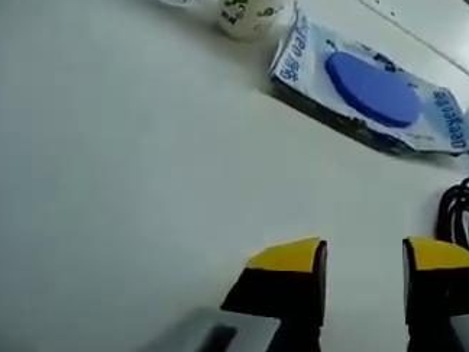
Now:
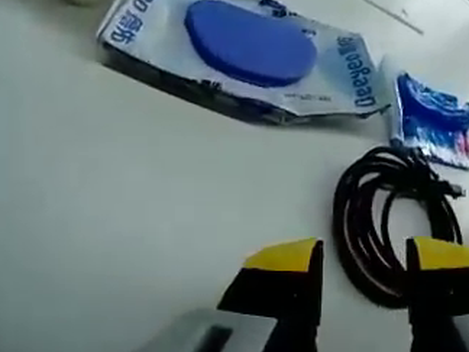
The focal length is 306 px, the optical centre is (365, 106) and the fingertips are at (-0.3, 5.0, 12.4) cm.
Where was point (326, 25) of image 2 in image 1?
[424, 80]
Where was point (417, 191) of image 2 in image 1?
out of view
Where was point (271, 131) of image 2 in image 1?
[393, 160]
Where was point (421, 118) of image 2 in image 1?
out of view
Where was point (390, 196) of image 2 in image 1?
out of view
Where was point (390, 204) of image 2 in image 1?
out of view
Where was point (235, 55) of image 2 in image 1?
[368, 100]
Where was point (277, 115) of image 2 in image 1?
[400, 148]
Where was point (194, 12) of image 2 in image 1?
[335, 61]
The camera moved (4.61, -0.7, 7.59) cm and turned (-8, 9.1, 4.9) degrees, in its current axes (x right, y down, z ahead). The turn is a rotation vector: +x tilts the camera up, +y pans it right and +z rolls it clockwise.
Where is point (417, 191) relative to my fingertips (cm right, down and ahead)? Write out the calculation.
In image 1: out of view, so can't triangulate
Depth ≈ 23.0 cm
Right of the camera ≈ 4.0 cm
Down from the camera ≈ 6.7 cm
From the fingertips = (right, down, depth) - fingertips = (4.0, 6.7, 23.0) - (-0.3, 5.0, 12.4) = (4.3, 1.7, 10.6) cm
Between the fingers? no
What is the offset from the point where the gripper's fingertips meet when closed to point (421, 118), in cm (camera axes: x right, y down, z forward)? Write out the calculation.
In image 1: out of view, so can't triangulate
Depth ≈ 28.9 cm
Right of the camera = (x - centre x) * depth / focal length = (421 - 365) * 28.9 / 306 = 5.3 cm
Down from the camera = (y - centre y) * depth / focal length = (118 - 106) * 28.9 / 306 = 1.1 cm
From the fingertips = (right, down, depth) - fingertips = (5.3, 1.1, 28.9) - (-0.3, 5.0, 12.4) = (5.6, -3.9, 16.5) cm
Between the fingers? no
